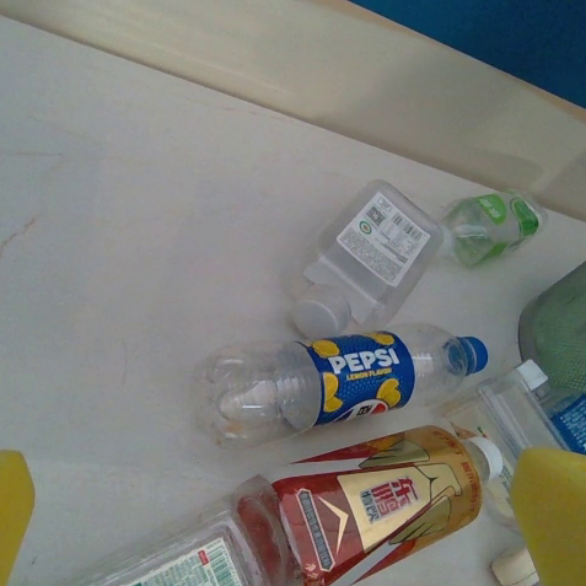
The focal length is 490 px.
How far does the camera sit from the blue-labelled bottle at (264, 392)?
28.0 cm.
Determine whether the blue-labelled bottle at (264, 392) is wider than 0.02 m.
Yes.
